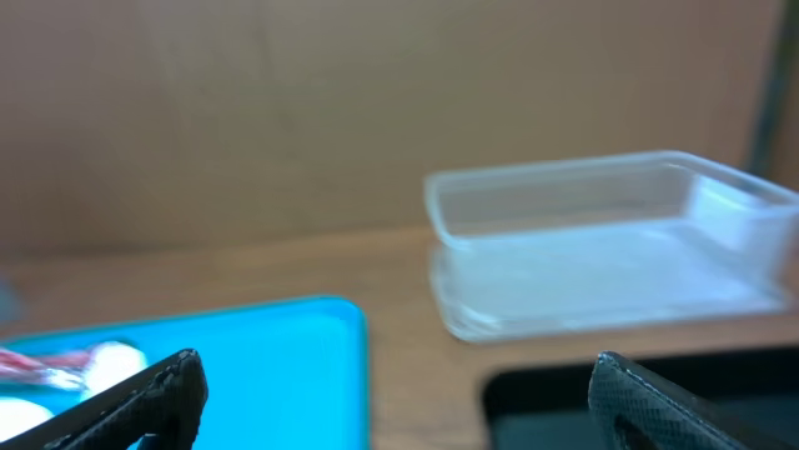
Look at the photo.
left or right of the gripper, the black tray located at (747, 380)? right
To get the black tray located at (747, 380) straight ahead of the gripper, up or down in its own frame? down
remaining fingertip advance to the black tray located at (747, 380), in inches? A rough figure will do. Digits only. 6
